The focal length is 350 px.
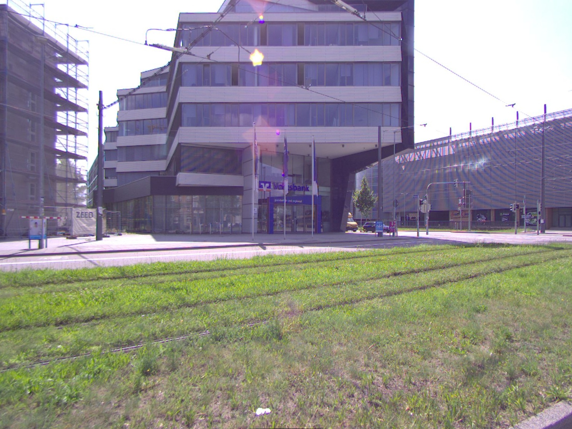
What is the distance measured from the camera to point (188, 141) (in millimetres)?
33396

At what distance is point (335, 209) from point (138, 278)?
33.2m

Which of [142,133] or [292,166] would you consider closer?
[292,166]

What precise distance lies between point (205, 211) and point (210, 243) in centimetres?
1962

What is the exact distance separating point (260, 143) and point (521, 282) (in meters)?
29.2

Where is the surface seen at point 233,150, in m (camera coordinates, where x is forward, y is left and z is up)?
(35.29, 5.22, 6.18)

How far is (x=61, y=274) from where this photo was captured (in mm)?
8466

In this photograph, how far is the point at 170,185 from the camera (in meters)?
35.6

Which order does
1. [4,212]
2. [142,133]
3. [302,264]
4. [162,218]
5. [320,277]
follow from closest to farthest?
[320,277] < [302,264] < [4,212] < [162,218] < [142,133]

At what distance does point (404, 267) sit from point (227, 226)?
2764 cm

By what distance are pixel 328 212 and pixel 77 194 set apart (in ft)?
83.5

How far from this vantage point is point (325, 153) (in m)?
39.9

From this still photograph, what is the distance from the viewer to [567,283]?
24.7 ft

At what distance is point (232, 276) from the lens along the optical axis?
26.5 ft

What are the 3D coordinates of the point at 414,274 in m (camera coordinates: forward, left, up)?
(8.76, -3.20, -1.43)

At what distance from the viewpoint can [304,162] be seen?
4599 cm

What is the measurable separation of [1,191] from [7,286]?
1993 cm

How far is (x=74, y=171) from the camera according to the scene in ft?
98.2

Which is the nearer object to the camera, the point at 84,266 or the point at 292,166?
the point at 84,266

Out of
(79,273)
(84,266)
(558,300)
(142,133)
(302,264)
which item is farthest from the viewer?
(142,133)

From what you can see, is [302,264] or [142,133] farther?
[142,133]

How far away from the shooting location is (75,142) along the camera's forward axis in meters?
29.7

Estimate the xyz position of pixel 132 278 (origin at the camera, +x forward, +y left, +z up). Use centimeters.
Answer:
(817, 355, -142)
